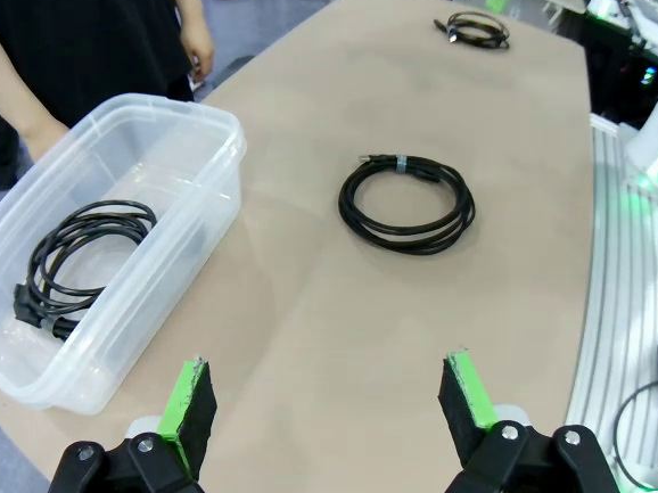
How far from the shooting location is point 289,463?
1.013ft

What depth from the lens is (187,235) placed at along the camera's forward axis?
35.8 centimetres

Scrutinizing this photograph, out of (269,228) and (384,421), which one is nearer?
(384,421)

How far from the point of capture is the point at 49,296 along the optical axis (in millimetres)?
359

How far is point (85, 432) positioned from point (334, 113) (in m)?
0.51

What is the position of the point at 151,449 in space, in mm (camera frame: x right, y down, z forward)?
(-43, 49, 85)

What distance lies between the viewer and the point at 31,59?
0.50m

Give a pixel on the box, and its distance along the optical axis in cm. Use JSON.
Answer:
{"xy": [194, 137], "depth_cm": 42.6}

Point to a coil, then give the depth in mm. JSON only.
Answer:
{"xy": [408, 203], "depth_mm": 476}

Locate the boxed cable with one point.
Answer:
(80, 257)

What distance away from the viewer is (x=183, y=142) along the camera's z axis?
44.0cm

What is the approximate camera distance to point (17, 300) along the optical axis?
13.65 inches

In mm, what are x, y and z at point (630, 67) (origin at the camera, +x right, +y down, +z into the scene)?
(1952, -1186, 1986)

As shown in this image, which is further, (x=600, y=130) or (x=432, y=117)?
(x=600, y=130)

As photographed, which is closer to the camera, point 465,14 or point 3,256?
point 3,256

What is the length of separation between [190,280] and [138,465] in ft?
1.11

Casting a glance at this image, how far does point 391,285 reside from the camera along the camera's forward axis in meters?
0.41

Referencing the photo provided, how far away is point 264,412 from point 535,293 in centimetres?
30.3

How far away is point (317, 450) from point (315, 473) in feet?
0.07

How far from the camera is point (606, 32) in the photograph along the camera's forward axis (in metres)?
1.34
